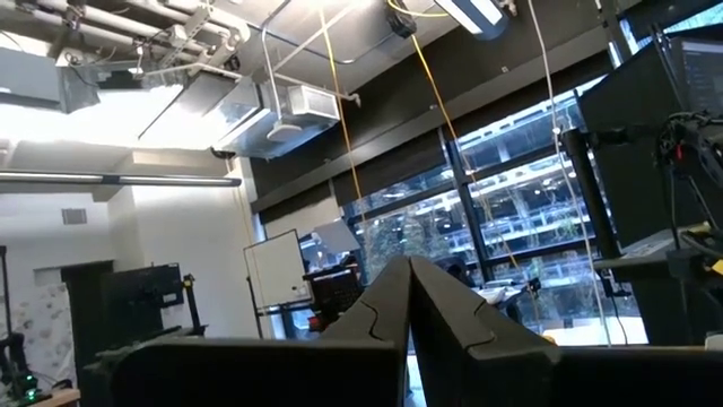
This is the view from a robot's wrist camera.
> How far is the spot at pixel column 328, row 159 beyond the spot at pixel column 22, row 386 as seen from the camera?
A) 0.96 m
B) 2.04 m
B)
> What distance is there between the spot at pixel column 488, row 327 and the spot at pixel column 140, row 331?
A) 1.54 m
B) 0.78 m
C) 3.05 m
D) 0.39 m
C)
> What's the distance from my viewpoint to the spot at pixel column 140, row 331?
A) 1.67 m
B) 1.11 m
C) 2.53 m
C)
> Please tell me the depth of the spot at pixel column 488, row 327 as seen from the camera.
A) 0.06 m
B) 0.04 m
A)
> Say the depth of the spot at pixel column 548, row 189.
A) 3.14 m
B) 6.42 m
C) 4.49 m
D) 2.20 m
A)
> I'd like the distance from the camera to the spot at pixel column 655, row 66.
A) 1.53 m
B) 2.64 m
A)
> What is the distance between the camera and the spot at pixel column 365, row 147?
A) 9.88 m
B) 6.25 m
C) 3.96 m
C)
